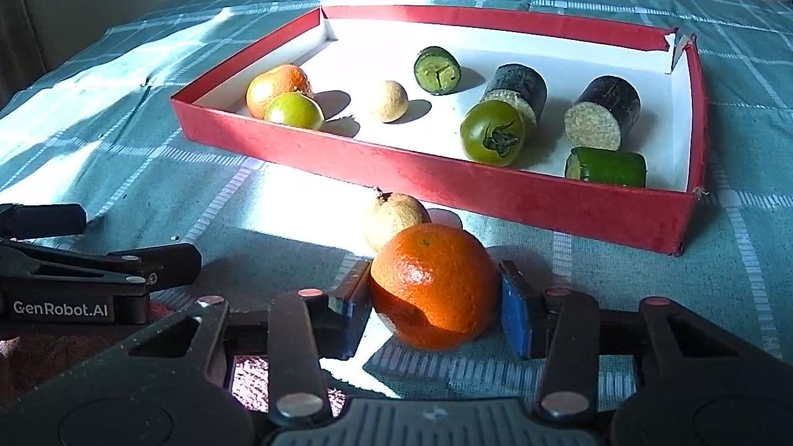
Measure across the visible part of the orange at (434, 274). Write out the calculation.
Actual span ≈ 4.1 cm
Edge pixels: (434, 223), (434, 349)
Span in pixels = 349 − 223 = 126 px
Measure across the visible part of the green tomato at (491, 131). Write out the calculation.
Actual span ≈ 3.3 cm
Edge pixels: (460, 125), (525, 139)
Span in pixels = √((525 − 460)² + (139 − 125)²) = 66 px
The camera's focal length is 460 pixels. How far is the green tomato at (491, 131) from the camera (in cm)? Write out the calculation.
Depth = focal length × actual span / span in pixels = 460 × 3.3 / 66 = 23.0 cm
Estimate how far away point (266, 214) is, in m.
0.220
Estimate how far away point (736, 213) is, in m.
0.189
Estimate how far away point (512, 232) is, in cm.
19.8
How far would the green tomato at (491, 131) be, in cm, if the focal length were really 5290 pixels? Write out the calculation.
Depth = focal length × actual span / span in pixels = 5290 × 3.3 / 66 = 264.5 cm
